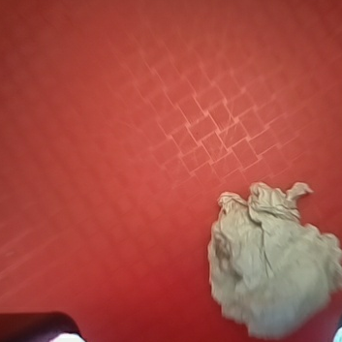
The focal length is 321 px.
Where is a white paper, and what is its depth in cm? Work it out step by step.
Position in the image: (275, 261)
Endpoints: (270, 187), (282, 337)
Span in the image = sqrt((282 - 270)**2 + (337 - 187)**2) = 150 px
Physical span ~ 5.0 cm
Depth = focal length * physical span / span in the image = 321 * 5.0 / 150 = 10.7 cm
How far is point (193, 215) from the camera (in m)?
0.13
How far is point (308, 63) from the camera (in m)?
0.12
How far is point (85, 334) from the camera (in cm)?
13.1
